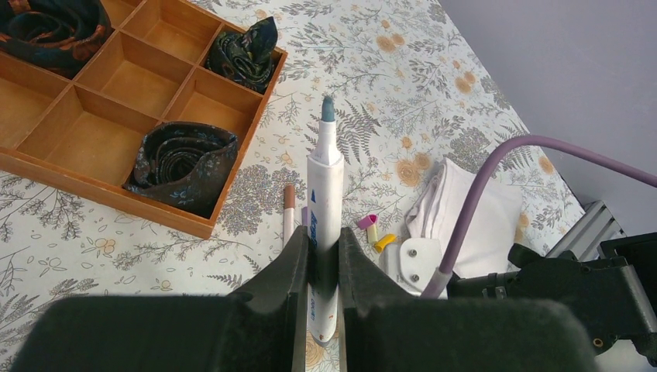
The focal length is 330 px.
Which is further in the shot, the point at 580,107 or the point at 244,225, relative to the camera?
the point at 580,107

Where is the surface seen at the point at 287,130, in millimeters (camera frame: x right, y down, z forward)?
(-57, -79, 452)

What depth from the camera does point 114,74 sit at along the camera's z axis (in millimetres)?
379

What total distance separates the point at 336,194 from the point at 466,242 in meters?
0.42

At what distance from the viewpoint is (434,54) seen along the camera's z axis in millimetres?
669

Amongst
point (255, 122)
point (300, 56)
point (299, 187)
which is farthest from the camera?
point (300, 56)

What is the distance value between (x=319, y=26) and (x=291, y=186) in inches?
12.17

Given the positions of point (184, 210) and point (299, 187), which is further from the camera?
point (299, 187)

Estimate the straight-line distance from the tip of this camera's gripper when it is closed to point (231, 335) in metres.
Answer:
0.12

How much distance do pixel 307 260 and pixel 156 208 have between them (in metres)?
0.25

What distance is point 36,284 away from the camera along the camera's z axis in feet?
0.93

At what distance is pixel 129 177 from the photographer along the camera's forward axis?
299 mm

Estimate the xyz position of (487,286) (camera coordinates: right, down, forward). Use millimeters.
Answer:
(135, 84, 283)

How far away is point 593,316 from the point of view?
0.21m

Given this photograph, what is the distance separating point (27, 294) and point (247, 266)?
0.610 ft

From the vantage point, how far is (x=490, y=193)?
0.52 meters

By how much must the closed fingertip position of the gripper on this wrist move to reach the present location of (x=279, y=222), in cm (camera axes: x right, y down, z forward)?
(-5.7, 2.1, 24.8)

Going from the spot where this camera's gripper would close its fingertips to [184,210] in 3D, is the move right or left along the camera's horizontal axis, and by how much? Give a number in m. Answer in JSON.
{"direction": "left", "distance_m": 0.134}

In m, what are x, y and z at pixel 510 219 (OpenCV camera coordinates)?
(0.281, 0.048, 0.514)

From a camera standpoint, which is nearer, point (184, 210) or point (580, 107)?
point (184, 210)

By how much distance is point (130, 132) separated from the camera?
363mm

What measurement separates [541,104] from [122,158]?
0.80 m

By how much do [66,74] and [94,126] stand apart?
55 millimetres

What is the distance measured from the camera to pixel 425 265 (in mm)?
249

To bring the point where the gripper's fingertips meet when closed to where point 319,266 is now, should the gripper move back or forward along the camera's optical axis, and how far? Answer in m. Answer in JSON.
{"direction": "back", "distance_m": 0.025}

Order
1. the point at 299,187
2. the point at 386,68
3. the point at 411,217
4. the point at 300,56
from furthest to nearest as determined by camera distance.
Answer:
the point at 386,68, the point at 300,56, the point at 411,217, the point at 299,187

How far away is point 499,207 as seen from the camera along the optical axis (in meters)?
0.52
